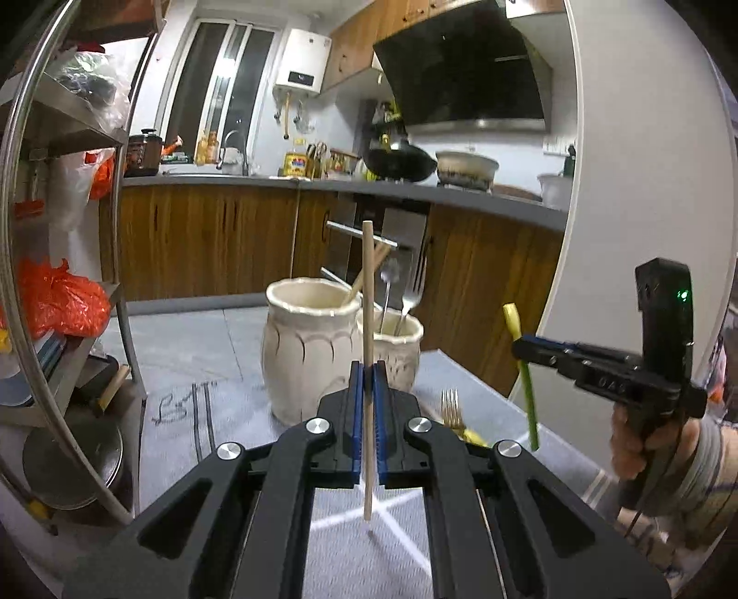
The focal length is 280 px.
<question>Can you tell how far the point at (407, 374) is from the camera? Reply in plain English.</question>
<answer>The camera is separated from the point at (407, 374) by 28 cm.</answer>
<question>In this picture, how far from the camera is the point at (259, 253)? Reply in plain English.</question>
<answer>The point at (259, 253) has a depth from the camera of 157 cm.</answer>
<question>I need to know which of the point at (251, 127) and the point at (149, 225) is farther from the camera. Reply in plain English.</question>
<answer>Between the point at (251, 127) and the point at (149, 225), the one lying at greater depth is the point at (251, 127).</answer>
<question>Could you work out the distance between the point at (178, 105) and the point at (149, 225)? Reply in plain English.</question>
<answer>The point at (178, 105) and the point at (149, 225) are 111 cm apart.</answer>
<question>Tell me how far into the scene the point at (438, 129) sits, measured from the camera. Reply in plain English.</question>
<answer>In camera coordinates, the point at (438, 129) has a depth of 130 cm.</answer>
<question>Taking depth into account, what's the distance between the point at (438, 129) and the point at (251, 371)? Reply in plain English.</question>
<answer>The straight-line distance between the point at (438, 129) and the point at (251, 371) is 152 cm.</answer>
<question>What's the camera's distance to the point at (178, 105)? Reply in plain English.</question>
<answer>The point at (178, 105) has a depth from the camera of 138 cm.</answer>
